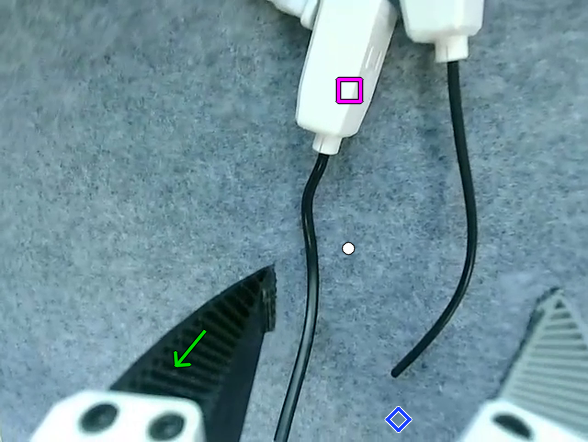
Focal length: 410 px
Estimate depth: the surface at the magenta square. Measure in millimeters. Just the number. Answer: 131
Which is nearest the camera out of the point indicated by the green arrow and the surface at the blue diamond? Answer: point indicated by the green arrow
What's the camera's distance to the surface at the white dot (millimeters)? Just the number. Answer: 197
